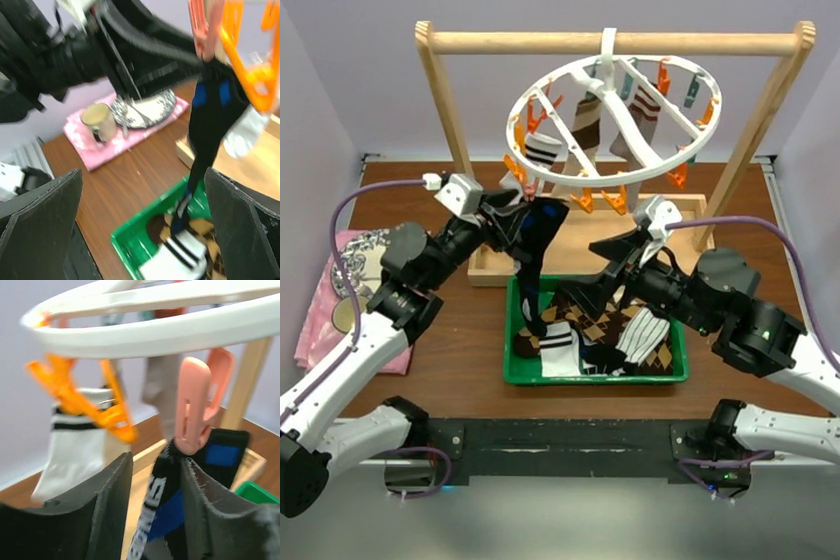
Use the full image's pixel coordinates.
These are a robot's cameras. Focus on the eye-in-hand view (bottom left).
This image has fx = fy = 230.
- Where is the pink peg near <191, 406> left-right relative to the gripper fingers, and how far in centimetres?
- For the pink peg near <191, 406>: 2.0 cm to the right.
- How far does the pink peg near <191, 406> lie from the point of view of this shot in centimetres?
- Roughly 11.5 cm from the viewpoint.
